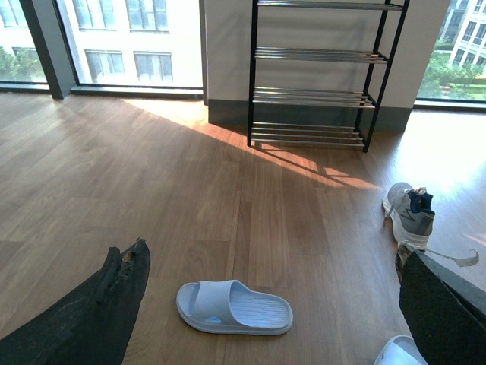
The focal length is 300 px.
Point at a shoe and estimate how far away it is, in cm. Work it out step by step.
Location: (405, 203)
Endpoints: (400, 242), (414, 189)
Apparent span = √((414 − 400)² + (242 − 189)²) = 55 px
Physical span ≈ 14.7 cm
Depth = focal length × physical span / apparent span = 300 × 14.7 / 55 = 80.2 cm
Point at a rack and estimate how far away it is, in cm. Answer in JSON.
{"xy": [263, 132], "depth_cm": 138.5}
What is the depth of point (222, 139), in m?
1.33
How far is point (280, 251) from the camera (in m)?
0.78
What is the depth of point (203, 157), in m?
1.20
